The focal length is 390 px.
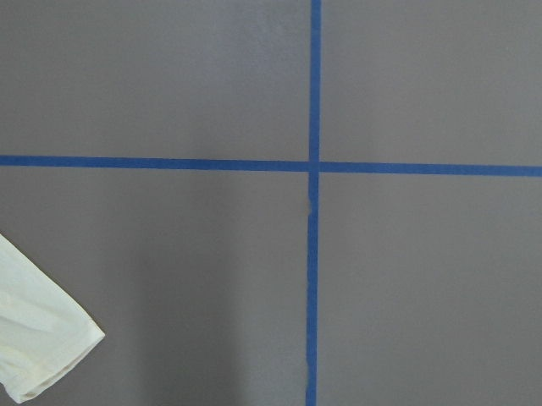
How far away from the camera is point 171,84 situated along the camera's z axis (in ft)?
1.238

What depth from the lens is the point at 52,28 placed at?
14.97 inches

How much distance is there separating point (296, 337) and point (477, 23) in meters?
0.351

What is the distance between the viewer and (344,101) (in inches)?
14.87

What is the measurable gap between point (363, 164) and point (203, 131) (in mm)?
156

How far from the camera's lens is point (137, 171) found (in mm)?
372

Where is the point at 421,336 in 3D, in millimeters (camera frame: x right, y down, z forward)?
(140, 126, 366)

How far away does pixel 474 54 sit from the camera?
1.253ft

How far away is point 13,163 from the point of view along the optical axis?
371 millimetres

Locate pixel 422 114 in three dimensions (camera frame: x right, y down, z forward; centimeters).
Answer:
(14.5, -8.4, 37.8)

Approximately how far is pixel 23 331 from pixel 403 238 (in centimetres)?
36.5

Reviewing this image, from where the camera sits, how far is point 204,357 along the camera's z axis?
0.362 m

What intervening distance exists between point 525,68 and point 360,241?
0.775ft

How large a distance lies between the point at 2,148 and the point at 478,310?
0.478m

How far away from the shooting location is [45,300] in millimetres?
362

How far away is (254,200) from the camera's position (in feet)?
1.217

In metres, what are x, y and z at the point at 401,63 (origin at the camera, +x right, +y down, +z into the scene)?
(0.126, -0.135, 0.381)

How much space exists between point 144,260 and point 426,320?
0.886 ft
